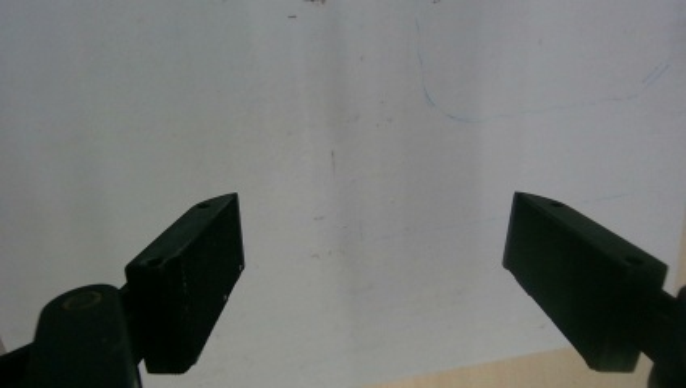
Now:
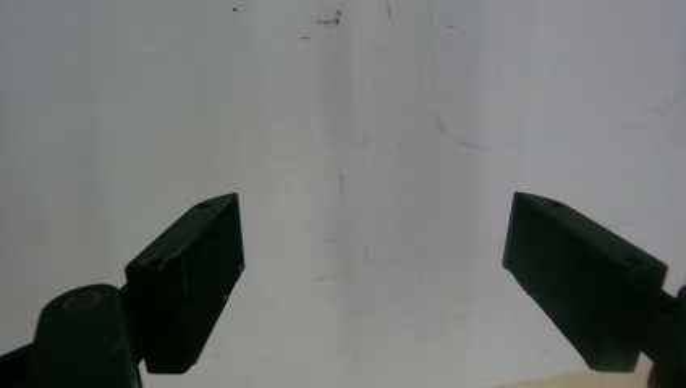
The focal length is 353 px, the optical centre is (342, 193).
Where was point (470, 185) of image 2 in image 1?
[460, 159]
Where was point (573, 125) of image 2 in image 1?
[562, 96]
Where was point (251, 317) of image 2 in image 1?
[249, 296]
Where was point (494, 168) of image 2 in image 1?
[484, 142]
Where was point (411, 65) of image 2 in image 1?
[398, 40]
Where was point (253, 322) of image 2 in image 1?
[251, 301]
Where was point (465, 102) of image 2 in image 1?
[452, 76]
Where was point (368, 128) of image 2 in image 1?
[357, 104]
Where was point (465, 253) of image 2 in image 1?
[458, 227]
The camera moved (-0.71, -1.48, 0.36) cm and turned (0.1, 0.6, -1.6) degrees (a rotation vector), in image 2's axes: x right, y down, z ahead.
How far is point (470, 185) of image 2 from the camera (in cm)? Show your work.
In image 1: (460, 159)
Lens distortion: small
Corrected for the turn = (460, 159) rotated by (-0.1, -0.6, 1.6) degrees = (457, 163)
Parallax in y = 163 - 185 = -22 px
Pixels from centre = 163 - 193 = -30 px
Depth = (focal length * move down - pixels from centre * move ahead) / parallax = (353 * (-1.48) - (-30) * 0.36) / (-22) = (-522.44 - (-10.8)) / (-22) = -511.64 / (-22) = 23.3 cm
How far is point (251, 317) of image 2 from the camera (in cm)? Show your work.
In image 1: (249, 296)
Lens distortion: small
Corrected for the turn = (249, 296) rotated by (-0.1, -0.6, 1.6) degrees = (242, 294)
Parallax in y = 294 - 317 = -23 px
Pixels from centre = 294 - 193 = 101 px
Depth = (focal length * move down - pixels from centre * move ahead) / parallax = (353 * (-1.48) - 101 * 0.36) / (-23) = (-522.44 - 36.36) / (-23) = -558.8 / (-23) = 24.3 cm
